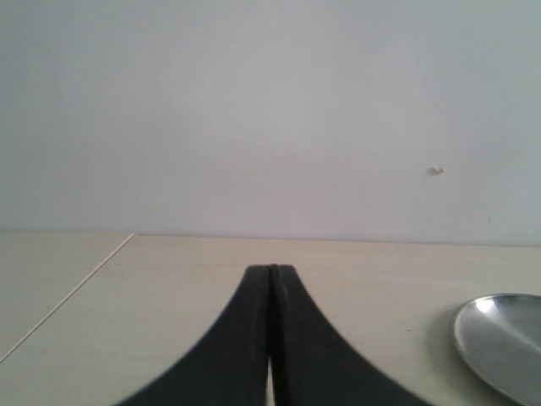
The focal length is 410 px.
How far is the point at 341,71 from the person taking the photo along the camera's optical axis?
2.020ft

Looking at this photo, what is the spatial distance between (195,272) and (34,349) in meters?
0.223

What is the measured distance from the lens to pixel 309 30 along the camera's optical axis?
0.600 meters

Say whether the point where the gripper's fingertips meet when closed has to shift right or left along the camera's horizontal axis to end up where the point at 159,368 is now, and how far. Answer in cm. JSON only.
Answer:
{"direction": "left", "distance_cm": 11.6}

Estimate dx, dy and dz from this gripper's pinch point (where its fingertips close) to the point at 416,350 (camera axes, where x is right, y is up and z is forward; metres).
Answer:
(0.157, -0.148, 0.333)

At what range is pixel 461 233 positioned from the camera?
0.687 m

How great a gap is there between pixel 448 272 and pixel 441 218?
10.8cm

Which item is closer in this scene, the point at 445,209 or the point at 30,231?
the point at 445,209

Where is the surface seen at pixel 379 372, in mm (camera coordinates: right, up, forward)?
(18, -31, 69)

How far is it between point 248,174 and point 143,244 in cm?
22.3

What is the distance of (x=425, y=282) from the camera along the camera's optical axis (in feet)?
1.910

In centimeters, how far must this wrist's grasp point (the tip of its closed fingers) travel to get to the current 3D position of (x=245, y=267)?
52.5

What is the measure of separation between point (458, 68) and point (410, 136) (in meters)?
0.114

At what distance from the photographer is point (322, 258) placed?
65.6cm

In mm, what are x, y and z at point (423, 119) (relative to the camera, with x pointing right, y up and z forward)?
(232, 96, 627)

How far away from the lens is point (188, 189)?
2.368 feet

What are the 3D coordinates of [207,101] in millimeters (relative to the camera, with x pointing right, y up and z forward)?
(-97, 130, 659)

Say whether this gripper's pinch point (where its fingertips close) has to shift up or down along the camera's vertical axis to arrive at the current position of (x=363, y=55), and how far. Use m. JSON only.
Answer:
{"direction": "up", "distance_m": 0.217}

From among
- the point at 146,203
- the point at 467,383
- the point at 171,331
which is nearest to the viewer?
the point at 467,383

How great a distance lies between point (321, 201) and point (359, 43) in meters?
0.255

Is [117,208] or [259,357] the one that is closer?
[259,357]

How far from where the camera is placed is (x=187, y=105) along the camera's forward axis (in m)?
0.666

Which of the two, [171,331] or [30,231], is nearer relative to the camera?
[171,331]

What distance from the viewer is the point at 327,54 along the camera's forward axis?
0.609 meters

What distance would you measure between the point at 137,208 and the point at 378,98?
1.486ft

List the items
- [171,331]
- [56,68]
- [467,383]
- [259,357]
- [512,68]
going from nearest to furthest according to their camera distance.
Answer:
[259,357], [467,383], [171,331], [512,68], [56,68]

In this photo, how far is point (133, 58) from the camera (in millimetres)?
649
